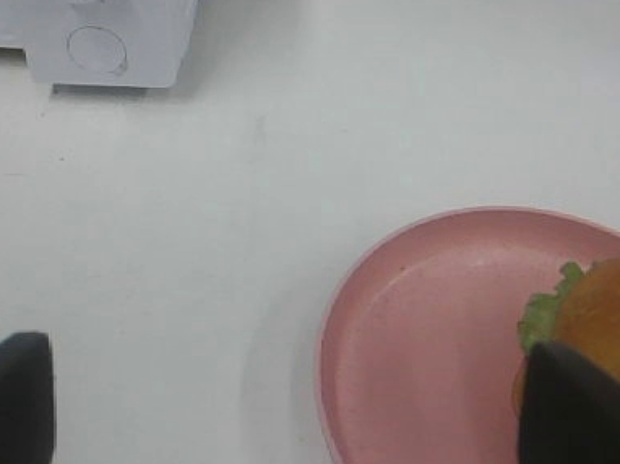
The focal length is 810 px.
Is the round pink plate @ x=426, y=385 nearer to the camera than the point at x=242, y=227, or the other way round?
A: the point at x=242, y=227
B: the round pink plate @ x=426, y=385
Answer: B
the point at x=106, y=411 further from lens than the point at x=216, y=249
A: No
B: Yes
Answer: A
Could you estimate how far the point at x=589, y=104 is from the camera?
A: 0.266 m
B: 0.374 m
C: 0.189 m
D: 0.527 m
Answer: D
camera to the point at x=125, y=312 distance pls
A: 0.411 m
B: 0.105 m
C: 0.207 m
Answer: A
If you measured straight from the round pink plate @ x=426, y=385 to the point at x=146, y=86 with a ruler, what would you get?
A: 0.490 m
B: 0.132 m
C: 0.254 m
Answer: C
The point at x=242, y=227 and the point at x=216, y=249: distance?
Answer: 0.020 m
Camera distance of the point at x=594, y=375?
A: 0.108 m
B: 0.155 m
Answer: A
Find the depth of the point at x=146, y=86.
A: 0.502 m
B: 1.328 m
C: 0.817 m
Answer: A
